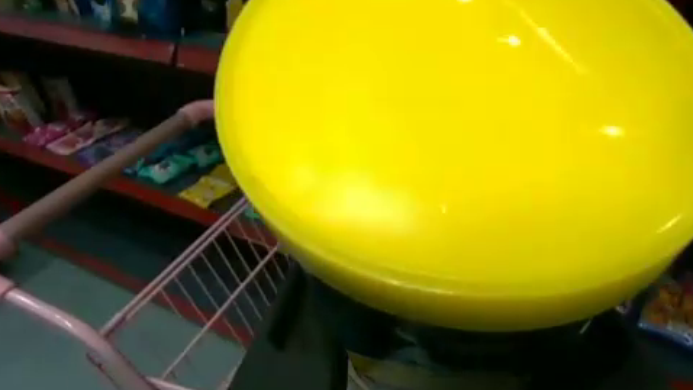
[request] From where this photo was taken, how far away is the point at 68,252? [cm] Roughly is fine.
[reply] ~186 cm
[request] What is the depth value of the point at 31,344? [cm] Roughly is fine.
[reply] ~162 cm
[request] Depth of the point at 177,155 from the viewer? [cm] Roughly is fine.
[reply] ~139 cm
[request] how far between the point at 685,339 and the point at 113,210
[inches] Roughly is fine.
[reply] ~77 in
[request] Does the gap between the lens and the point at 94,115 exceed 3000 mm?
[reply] No
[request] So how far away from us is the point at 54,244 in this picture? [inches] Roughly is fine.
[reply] ~74 in
